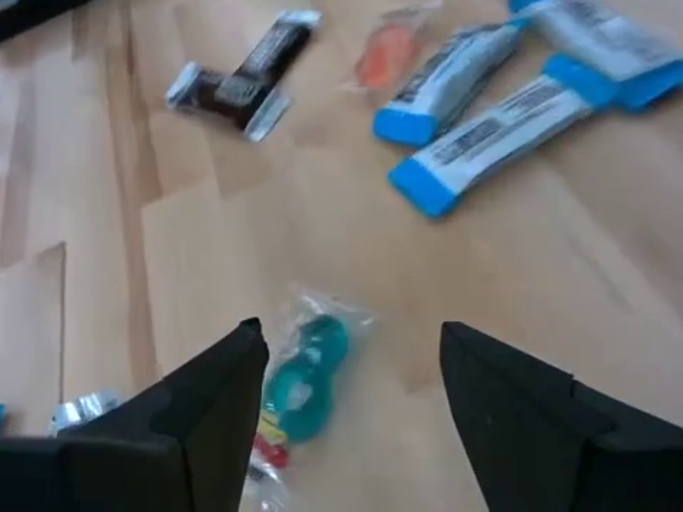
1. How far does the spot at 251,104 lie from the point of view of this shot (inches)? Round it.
10 in
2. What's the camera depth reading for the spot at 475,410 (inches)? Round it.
3 in
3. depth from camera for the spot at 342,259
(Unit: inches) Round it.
7 in
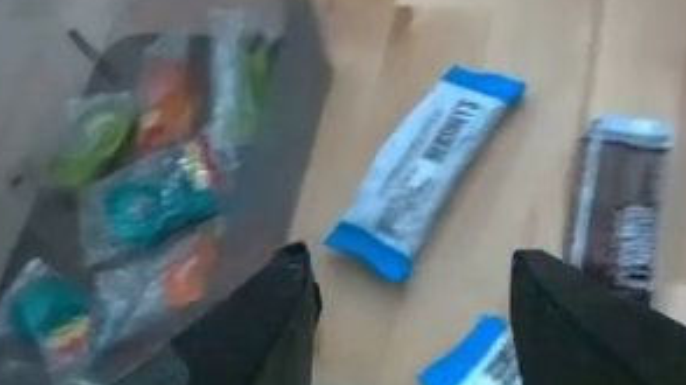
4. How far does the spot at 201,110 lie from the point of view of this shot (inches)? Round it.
12 in
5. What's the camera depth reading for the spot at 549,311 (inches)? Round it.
4 in
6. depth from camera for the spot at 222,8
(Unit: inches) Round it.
13 in
